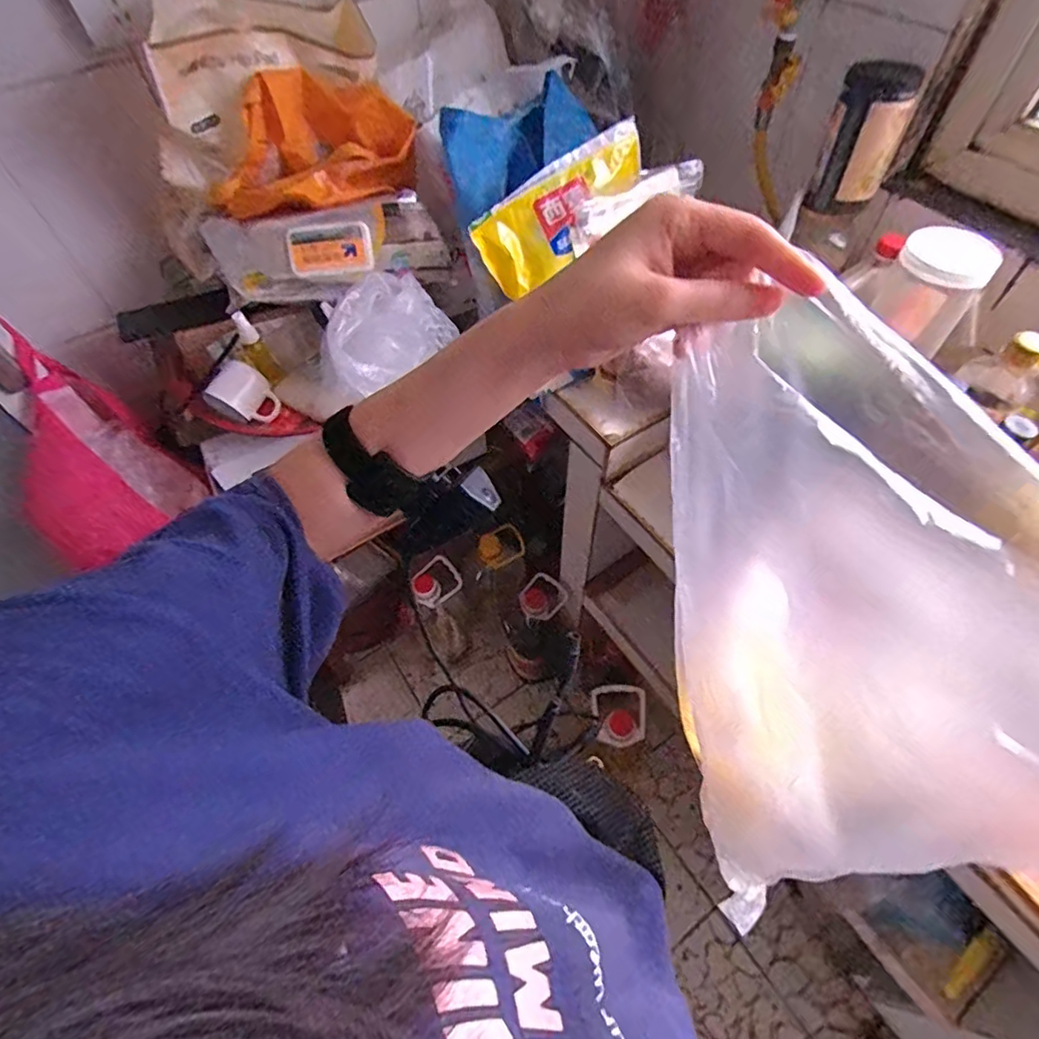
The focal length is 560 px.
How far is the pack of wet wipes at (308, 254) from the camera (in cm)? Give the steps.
Edges: (214, 266), (439, 237)
Actual size ≈ 28.1 cm
Size in pixels = √((439 − 214)² + (266 − 237)²) = 227 px
Distance = focal length × actual size ÷ size in pixels = 560 × 28.1 ÷ 227 = 69.3 cm
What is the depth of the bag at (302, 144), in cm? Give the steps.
Edges: (213, 188), (413, 187)
Actual size ≈ 22.5 cm
Size in pixels = √((413 − 213)² + (188 − 187)²) = 200 px
Distance = focal length × actual size ÷ size in pixels = 560 × 22.5 ÷ 200 = 63.0 cm
